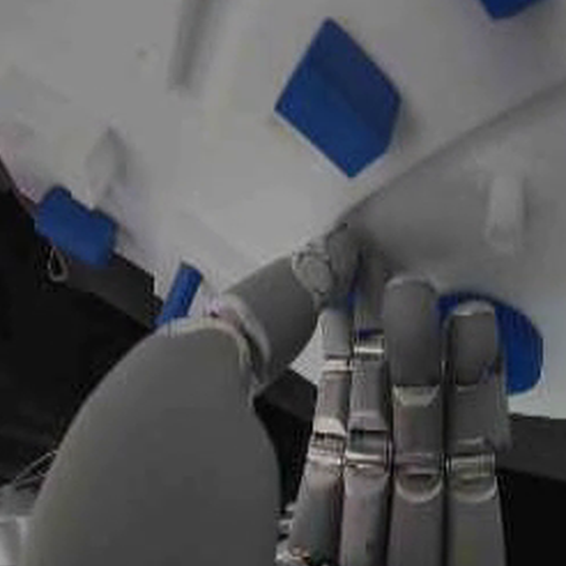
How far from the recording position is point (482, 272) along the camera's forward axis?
0.106m

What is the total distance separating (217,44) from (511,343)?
13.4 cm

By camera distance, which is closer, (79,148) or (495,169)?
(495,169)

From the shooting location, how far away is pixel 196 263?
0.199m

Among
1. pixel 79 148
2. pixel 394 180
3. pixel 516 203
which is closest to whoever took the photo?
pixel 516 203

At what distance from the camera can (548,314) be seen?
98 mm

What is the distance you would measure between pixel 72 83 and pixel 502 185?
162 millimetres

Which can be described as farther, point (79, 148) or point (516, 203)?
point (79, 148)

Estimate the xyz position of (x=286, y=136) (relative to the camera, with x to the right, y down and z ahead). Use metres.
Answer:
(0.001, -0.037, 0.096)

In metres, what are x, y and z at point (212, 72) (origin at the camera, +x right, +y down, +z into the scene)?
(-0.022, -0.055, 0.094)

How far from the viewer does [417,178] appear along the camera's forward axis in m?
0.093

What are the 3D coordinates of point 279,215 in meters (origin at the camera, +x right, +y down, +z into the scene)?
(-0.001, -0.023, 0.133)

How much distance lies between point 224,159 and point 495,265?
0.347ft

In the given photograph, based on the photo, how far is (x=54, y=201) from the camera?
205 millimetres

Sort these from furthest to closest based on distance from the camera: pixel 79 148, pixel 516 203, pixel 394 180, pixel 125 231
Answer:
1. pixel 125 231
2. pixel 79 148
3. pixel 394 180
4. pixel 516 203

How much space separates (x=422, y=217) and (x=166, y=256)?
17.6cm

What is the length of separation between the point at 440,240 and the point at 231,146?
8.0cm

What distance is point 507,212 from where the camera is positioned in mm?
70

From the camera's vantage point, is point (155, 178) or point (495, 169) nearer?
point (495, 169)

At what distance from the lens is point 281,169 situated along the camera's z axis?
0.356 feet

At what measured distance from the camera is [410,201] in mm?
101

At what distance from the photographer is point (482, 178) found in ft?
0.263

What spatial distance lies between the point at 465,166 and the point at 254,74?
61 millimetres
